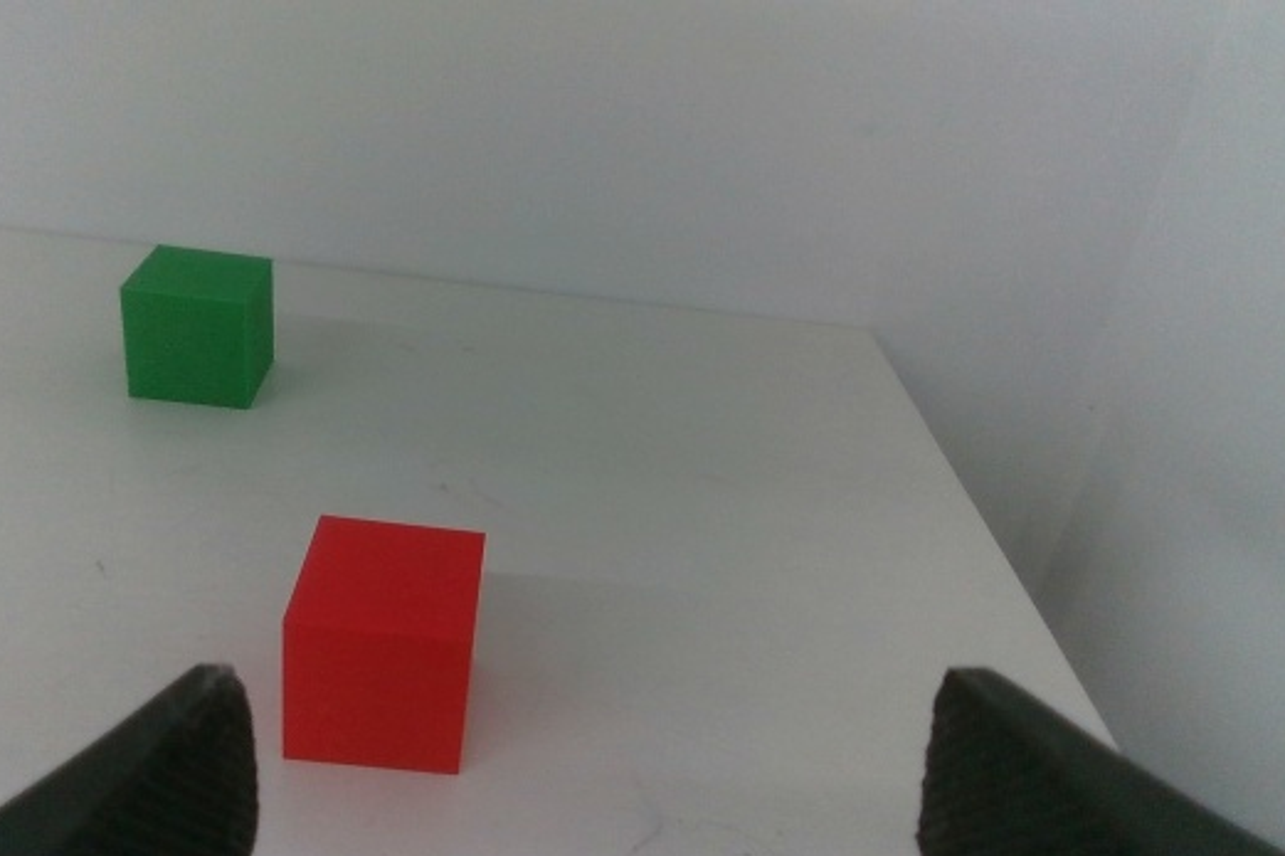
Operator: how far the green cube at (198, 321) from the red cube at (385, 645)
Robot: 0.228 meters or so.
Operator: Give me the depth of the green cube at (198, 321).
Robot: Roughly 0.472 meters.
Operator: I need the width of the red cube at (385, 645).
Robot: Looks like 0.051 meters.
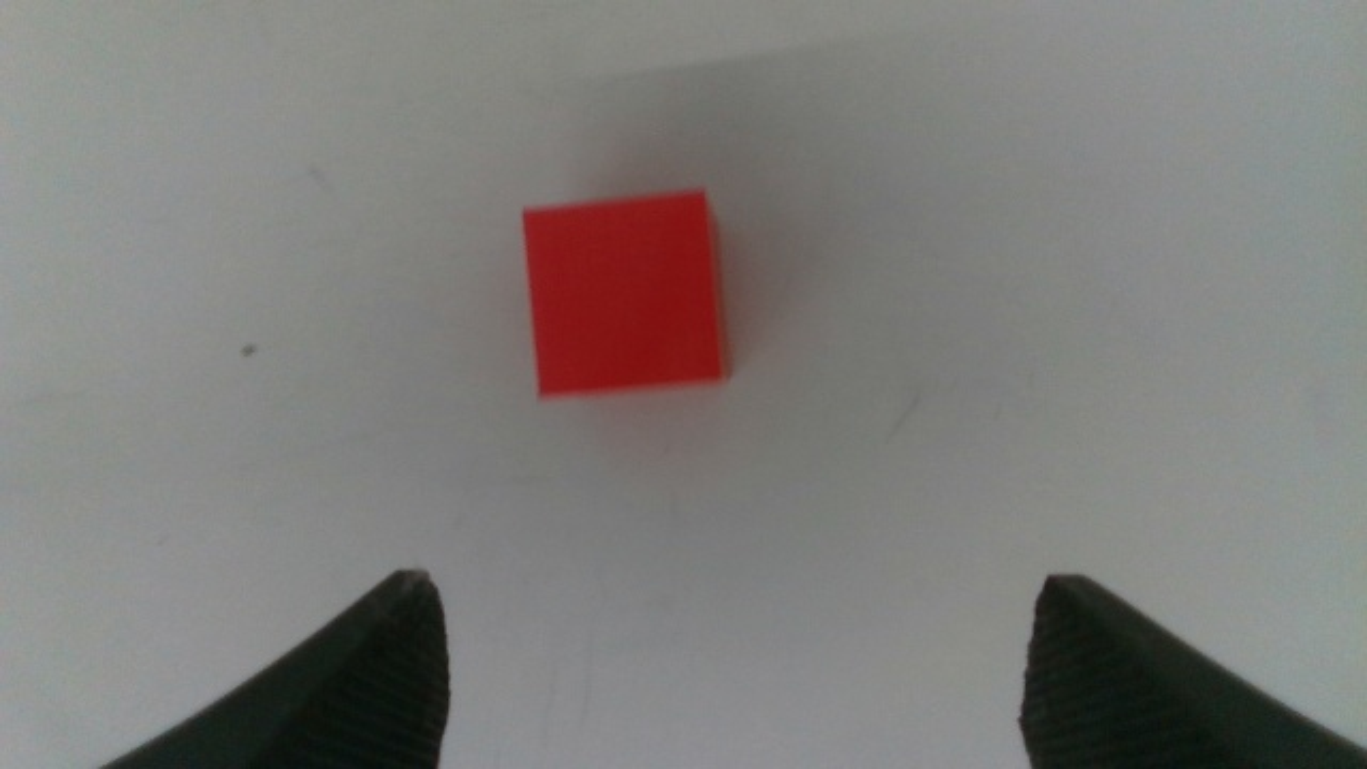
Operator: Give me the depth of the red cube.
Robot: Roughly 0.237 meters.
